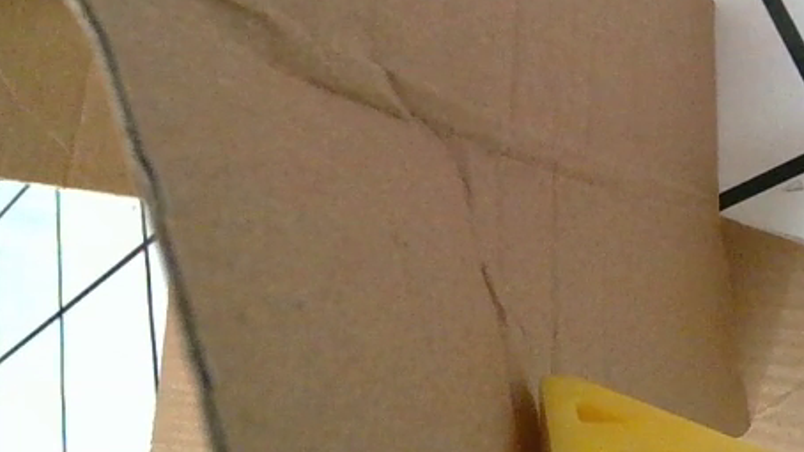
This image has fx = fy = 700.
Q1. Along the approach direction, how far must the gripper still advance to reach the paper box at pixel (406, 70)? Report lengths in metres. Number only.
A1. 0.013

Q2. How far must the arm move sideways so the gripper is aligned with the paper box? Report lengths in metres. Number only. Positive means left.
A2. 0.014

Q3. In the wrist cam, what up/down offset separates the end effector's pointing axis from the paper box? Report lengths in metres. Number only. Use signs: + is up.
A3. 0.044

